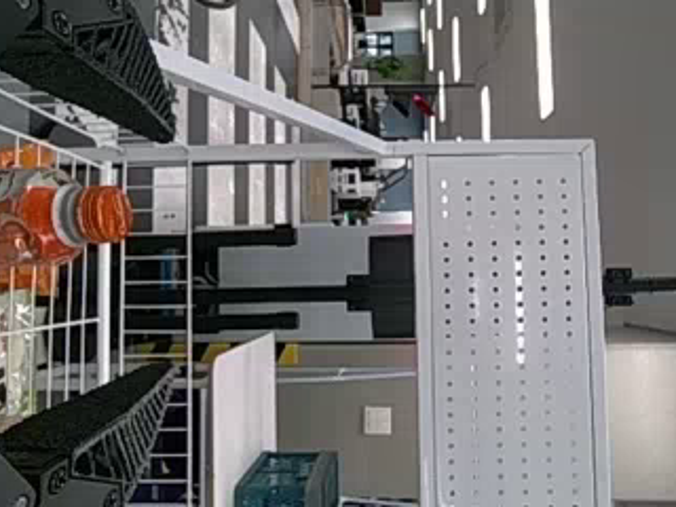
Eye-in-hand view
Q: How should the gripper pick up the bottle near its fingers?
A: Close gently around the bottle and lift it clear of the wires without squeezing hard.
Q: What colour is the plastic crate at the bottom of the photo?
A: The crate is a dark teal colour.
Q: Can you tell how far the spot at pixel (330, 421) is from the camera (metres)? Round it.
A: 2.09 m
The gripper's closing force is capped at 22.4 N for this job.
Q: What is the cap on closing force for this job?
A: 22.4 N
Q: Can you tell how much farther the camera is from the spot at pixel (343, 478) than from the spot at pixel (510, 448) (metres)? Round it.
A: 1.61 m
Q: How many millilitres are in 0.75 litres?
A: 750 millilitres
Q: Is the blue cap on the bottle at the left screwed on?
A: The cap is orange, not blue.
